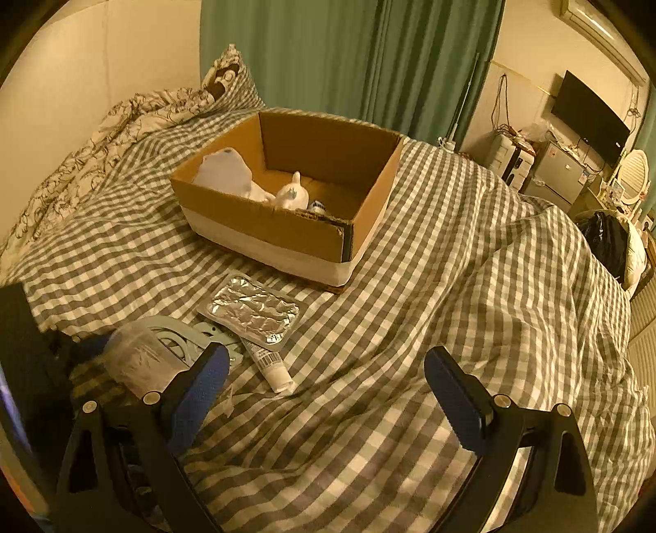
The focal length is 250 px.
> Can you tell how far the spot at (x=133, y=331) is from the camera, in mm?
The camera is 182 millimetres from the spot at (x=133, y=331).
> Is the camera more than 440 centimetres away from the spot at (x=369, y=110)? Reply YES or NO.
NO
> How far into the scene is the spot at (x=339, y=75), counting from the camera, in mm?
The spot at (x=339, y=75) sits about 1355 millimetres away.
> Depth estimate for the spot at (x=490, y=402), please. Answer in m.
0.066 metres or so.
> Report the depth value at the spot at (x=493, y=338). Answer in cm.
It's 19.7 centimetres away.
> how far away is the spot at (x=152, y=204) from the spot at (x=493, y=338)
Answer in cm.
Around 45.7 centimetres, point to point.
